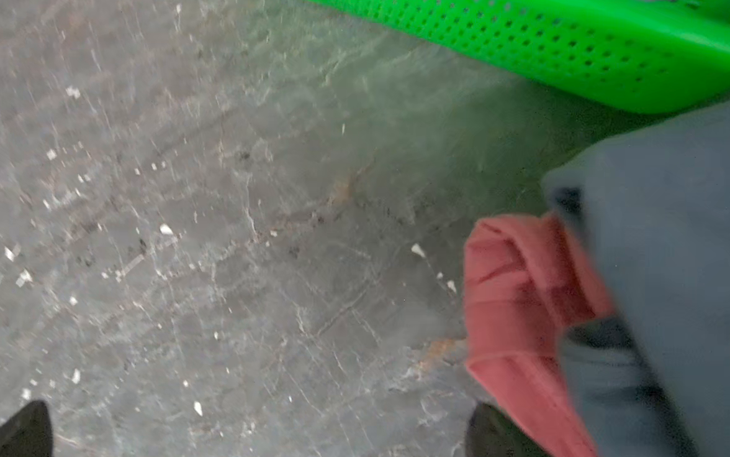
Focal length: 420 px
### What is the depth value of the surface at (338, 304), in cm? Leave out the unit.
25

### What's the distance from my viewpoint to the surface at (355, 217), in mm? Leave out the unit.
260

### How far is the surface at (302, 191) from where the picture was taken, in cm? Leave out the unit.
26

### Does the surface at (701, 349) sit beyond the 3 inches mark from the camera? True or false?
True.

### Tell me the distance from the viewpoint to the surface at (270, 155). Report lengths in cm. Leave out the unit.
27

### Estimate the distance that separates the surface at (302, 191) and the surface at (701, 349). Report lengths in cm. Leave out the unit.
18

